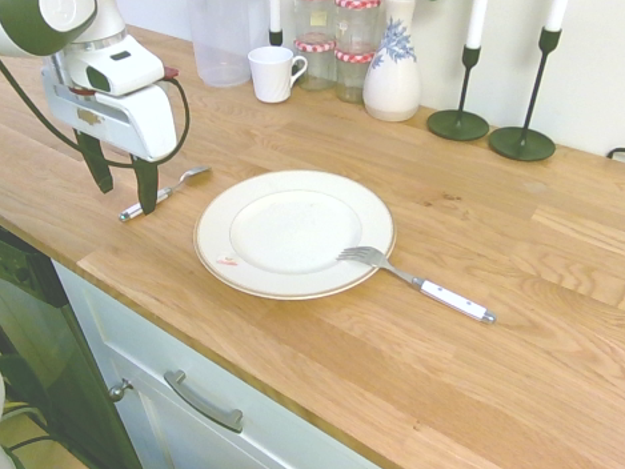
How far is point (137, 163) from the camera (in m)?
0.61
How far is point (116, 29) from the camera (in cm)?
54.5
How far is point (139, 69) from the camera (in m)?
0.53
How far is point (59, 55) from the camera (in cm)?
53.3
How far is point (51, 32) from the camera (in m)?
0.44
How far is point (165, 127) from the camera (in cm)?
56.9
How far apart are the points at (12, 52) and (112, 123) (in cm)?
13.7
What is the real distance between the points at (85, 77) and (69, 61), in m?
0.02
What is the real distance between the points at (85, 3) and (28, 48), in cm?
6.7
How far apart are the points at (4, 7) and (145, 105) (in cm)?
15.6
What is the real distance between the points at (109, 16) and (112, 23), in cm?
0.7
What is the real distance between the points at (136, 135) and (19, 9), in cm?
17.1
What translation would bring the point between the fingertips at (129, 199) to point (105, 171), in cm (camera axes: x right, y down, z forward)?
-3.3, -3.7, 0.3
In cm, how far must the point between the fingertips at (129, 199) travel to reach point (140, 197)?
5.2
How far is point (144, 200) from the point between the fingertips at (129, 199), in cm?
5.6
